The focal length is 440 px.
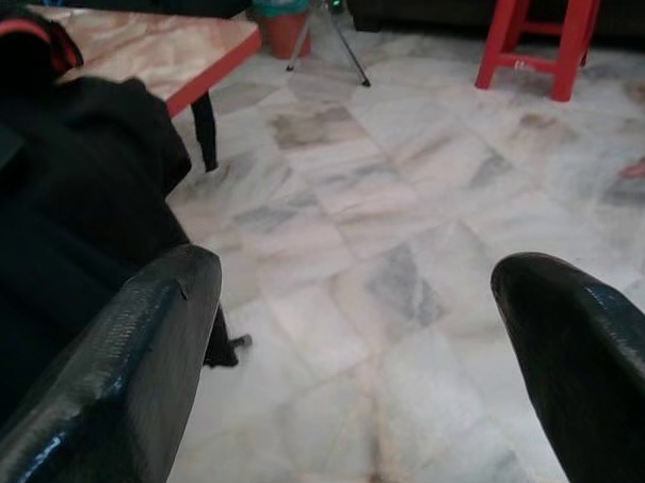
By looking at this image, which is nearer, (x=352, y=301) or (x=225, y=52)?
(x=225, y=52)

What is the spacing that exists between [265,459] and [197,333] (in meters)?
0.891

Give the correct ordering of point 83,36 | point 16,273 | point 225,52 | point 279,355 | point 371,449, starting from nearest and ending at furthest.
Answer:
point 16,273
point 225,52
point 83,36
point 371,449
point 279,355

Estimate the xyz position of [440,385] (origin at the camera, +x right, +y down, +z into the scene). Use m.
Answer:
(0.250, 0.304, 0.915)

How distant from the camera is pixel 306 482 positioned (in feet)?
2.724

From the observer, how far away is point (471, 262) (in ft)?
3.664

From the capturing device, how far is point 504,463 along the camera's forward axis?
0.802 metres

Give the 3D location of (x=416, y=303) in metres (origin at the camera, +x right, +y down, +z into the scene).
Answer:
(0.230, 0.151, 1.062)

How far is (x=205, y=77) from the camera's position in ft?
1.317

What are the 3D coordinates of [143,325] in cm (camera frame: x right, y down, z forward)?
(-2.6, 1.2, 6.5)

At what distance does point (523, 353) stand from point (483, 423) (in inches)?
34.56

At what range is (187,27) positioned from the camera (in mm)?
475

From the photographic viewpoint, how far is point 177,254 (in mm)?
91

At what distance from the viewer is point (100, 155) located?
1.035 feet

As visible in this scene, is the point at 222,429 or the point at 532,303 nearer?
the point at 532,303

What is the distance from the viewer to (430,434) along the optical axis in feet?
2.801

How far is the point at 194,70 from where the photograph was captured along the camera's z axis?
1.311ft

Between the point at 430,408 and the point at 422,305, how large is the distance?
0.252 metres

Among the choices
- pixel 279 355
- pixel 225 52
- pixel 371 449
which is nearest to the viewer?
pixel 225 52

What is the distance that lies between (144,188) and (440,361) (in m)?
0.789

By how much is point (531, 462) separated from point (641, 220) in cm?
73.2

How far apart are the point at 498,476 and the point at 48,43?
0.908m

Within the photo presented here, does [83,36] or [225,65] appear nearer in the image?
[225,65]
